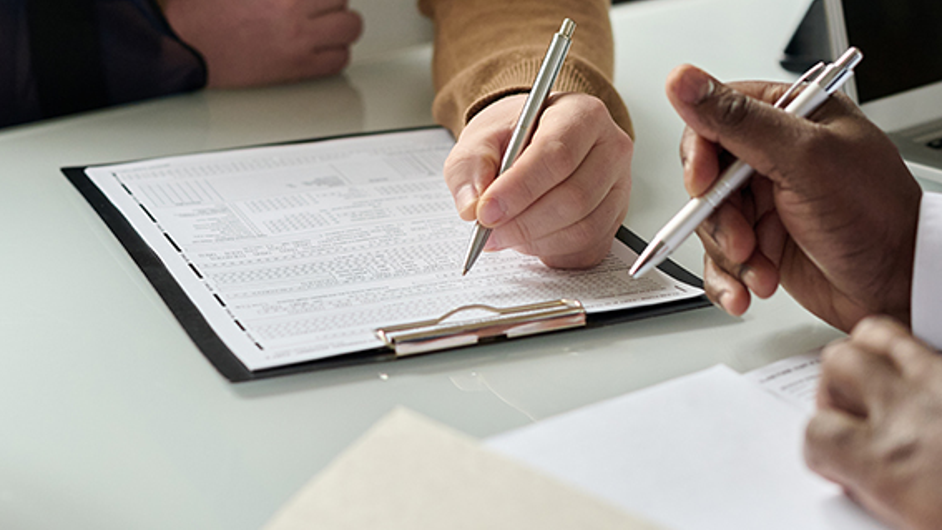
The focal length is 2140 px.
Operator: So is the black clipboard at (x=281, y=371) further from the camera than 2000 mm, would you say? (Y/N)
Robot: N
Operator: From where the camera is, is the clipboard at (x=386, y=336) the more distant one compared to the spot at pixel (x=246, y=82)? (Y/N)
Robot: N
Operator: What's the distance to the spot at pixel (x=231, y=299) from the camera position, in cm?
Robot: 88.1 cm
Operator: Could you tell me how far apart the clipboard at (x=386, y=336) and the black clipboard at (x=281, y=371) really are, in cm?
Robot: 4.4 cm
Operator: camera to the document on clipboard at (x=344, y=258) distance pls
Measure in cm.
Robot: 91.9 cm
